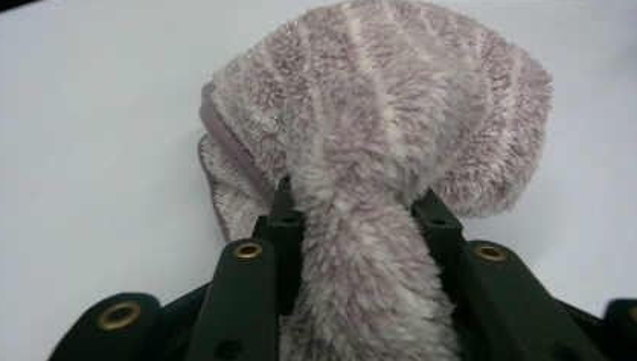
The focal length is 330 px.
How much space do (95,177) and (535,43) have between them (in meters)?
0.299

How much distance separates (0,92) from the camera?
8.62 inches

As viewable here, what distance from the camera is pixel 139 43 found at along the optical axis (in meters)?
0.247

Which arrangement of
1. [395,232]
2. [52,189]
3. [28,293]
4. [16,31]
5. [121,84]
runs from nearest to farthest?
[395,232], [28,293], [52,189], [121,84], [16,31]

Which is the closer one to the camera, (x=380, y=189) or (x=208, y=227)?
(x=380, y=189)

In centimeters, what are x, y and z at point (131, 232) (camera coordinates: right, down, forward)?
(-9.0, 2.5, 15.8)

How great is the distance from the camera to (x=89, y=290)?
14.2 cm

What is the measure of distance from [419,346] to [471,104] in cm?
6.9

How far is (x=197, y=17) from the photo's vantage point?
26.6 centimetres

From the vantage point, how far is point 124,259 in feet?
0.492

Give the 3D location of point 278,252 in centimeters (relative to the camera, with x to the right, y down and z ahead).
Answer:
(-1.0, 1.7, 7.9)

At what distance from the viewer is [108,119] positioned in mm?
202

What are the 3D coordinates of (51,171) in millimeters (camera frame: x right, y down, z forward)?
(-147, -5, 179)

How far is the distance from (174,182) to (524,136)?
6.25 inches

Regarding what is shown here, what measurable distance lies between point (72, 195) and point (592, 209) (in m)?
0.260

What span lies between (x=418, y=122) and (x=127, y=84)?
21.2 centimetres

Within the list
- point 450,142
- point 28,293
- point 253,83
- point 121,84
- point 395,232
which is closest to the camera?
point 395,232

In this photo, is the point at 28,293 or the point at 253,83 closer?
the point at 253,83

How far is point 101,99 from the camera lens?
212mm

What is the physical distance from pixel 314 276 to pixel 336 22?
3.07 inches

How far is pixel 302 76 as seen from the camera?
0.322ft

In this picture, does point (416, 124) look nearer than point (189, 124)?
Yes

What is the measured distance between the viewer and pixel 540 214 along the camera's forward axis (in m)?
0.158
